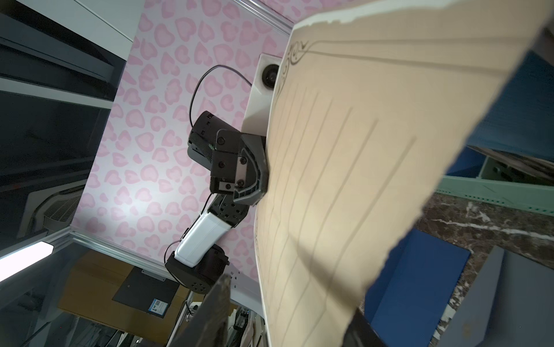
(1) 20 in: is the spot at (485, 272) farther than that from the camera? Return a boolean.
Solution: false
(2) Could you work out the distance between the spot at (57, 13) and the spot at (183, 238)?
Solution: 2054 mm
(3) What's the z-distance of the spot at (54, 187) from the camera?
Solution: 2008 mm
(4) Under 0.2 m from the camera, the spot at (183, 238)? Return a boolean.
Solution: false
